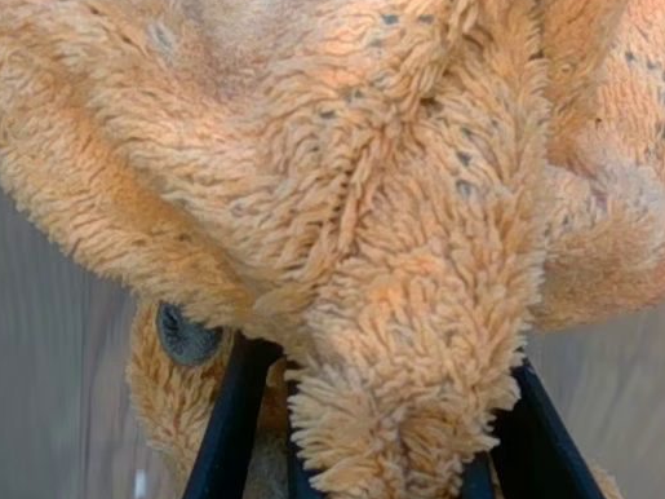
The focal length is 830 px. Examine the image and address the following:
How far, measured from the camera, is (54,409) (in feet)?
1.212

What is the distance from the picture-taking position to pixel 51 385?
0.364 meters

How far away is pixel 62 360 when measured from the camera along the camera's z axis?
1.184 ft

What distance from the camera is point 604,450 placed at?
0.444 m

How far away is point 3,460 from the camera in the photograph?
1.235ft

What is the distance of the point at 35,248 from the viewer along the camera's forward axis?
33.9 centimetres

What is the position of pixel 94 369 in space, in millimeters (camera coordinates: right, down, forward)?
(-107, 54, 365)

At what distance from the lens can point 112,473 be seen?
389 mm

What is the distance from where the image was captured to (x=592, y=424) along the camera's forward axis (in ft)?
1.417

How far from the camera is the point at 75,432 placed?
37.6cm
